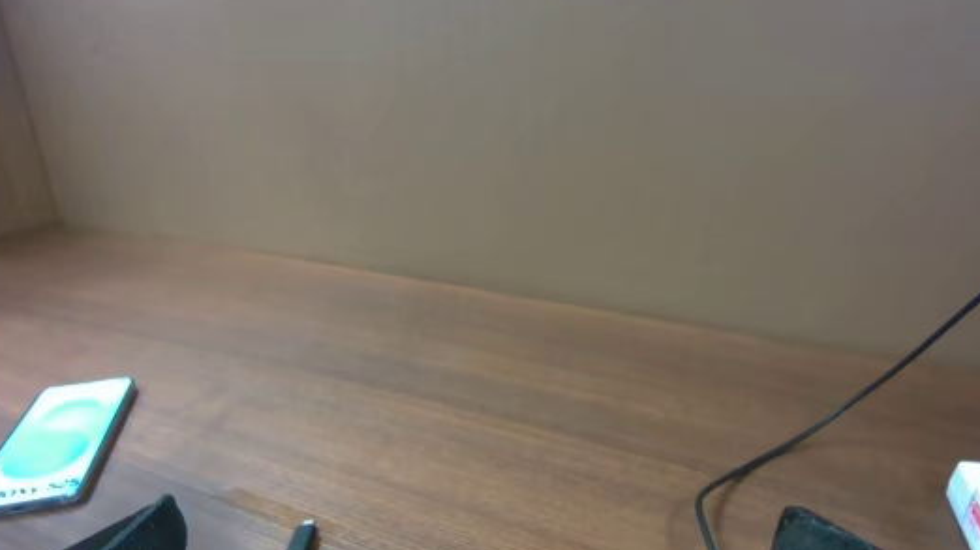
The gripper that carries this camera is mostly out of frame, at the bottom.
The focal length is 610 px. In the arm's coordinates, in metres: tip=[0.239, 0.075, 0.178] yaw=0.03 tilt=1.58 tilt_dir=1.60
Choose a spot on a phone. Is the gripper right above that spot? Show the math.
Phone: at (40, 473)
Spot straight below the gripper: below the image
Gap right in the image: about -0.279 m
Gap up in the image: about 0.235 m
Image right, in the arm's axes = (cos(yaw), sin(yaw)) = (cos(0.03), sin(0.03)) = (1.000, 0.030)
Image up, in the arm's axes = (-sin(yaw), cos(yaw)) = (-0.030, 1.000)
Move = gap right * image right + gap up * image up = -0.279 * (1.000, 0.030) + 0.235 * (-0.030, 1.000) = (-0.286, 0.227) m
New position = tip + move = (0.239, 0.075) + (-0.286, 0.227) = (-0.047, 0.302) m
Length of the move = sqrt((-0.286)^2 + 0.227^2) = 0.365 m
Lined up (within 0.02 m)? 0.365 >= 0.02, so no
